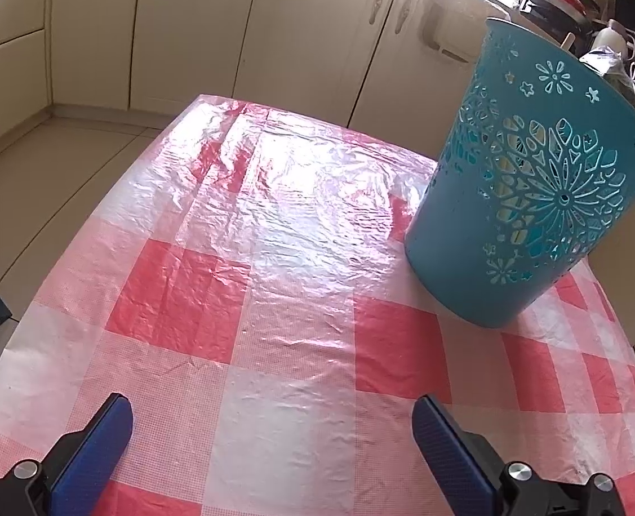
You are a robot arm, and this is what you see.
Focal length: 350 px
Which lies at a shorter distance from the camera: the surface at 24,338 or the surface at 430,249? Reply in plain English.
Pretty sure it's the surface at 24,338.
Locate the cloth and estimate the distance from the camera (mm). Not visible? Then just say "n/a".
285,283, 171 millimeters
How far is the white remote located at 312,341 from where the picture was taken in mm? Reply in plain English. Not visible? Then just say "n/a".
n/a
